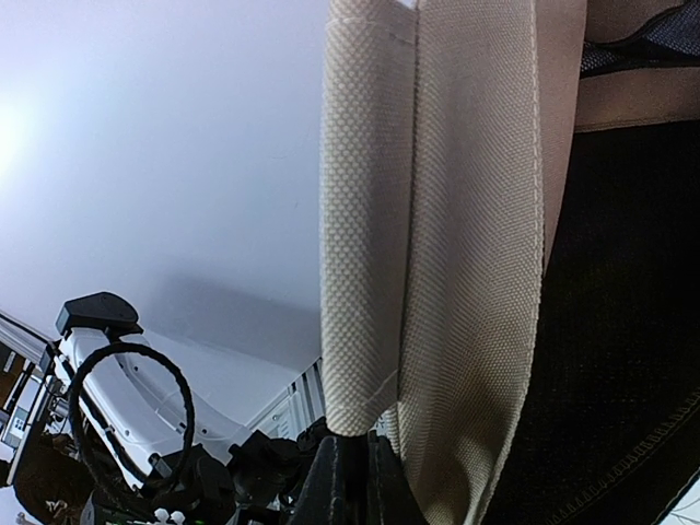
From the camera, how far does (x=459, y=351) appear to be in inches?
3.56

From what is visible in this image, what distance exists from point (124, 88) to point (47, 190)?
0.20 m

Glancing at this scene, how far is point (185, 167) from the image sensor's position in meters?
0.44

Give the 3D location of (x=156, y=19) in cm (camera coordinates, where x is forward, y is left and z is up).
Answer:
(33.9, 23.3, 28.9)

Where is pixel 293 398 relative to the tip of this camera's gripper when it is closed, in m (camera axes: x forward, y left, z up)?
(0.520, 0.102, -0.187)

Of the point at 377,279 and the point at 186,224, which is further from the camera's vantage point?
the point at 186,224

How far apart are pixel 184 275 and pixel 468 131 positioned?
1.707 feet

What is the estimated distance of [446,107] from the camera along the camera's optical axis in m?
0.07

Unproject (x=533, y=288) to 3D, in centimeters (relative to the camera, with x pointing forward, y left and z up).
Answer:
(8.7, -4.6, -0.7)

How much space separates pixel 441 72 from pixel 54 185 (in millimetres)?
573

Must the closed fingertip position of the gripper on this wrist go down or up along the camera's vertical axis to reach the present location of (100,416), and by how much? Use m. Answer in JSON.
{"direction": "down", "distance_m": 0.092}

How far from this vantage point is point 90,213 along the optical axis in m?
0.45

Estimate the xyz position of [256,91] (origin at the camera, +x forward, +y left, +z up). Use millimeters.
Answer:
(409, 115, 204)

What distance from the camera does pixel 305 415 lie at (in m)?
0.56

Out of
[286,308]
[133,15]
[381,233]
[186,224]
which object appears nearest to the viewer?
[381,233]

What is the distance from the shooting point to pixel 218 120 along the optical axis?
0.42 meters

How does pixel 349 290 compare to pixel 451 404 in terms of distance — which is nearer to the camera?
pixel 349 290

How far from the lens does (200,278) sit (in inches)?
20.67

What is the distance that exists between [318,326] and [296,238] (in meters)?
0.16

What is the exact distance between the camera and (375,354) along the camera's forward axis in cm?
7.1

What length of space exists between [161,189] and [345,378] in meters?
0.47

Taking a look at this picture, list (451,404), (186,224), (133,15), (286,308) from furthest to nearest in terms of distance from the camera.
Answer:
(286,308) > (186,224) > (133,15) > (451,404)

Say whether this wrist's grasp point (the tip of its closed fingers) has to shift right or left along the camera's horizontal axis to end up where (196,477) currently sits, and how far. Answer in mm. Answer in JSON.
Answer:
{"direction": "left", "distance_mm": 125}

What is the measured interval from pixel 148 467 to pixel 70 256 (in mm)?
394

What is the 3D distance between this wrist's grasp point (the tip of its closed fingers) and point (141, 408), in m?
0.30

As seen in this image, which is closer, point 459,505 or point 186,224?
point 459,505

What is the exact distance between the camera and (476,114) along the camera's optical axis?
0.262ft
